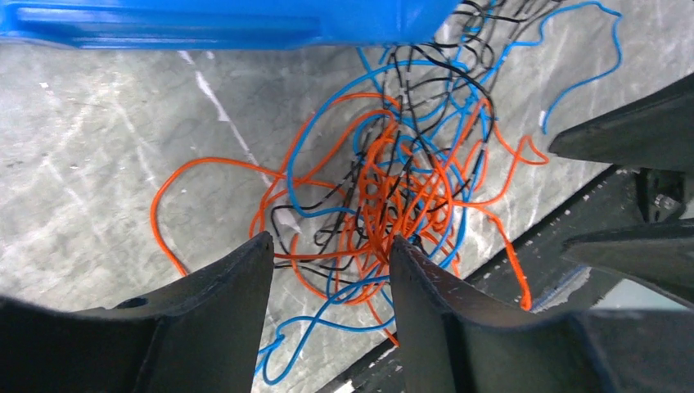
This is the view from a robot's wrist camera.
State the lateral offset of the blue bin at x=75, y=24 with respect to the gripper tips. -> 0.061m to the left
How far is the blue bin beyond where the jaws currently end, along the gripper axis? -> approx. 0.007m
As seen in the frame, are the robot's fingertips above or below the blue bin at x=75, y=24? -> below
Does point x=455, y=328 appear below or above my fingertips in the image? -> below
